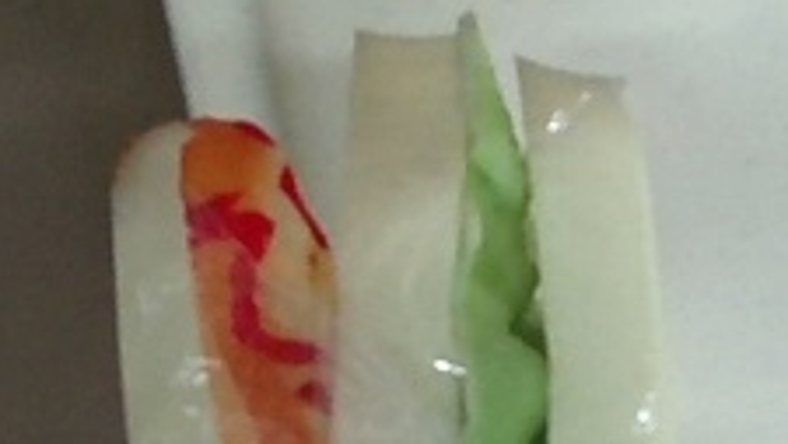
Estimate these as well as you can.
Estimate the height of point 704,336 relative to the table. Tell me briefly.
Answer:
Measured up from the table, point 704,336 is at 0.0 in.
